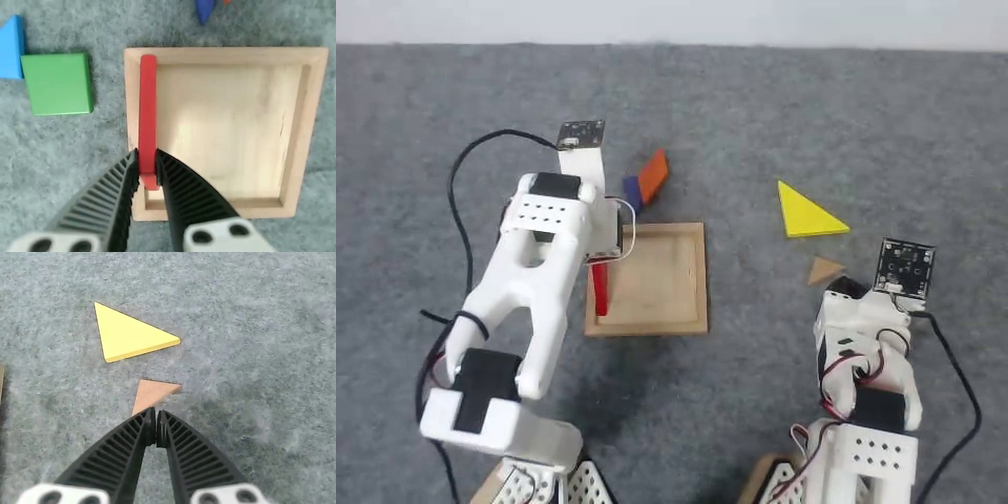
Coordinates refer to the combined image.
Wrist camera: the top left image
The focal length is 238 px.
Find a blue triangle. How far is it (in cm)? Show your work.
Position in the image: (13, 47)
Edge pixels: (12, 15), (12, 78)
Size in the image = 78 - 15 = 63 px
True size ≈ 3.1 cm
Depth = focal length × true size / size in the image = 238 × 3.1 / 63 = 11.7 cm
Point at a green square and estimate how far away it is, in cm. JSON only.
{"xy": [58, 83], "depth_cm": 12.6}
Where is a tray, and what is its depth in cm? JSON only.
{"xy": [311, 131], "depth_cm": 14.4}
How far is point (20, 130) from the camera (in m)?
0.145
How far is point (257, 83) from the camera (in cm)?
13.1
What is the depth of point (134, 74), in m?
0.126
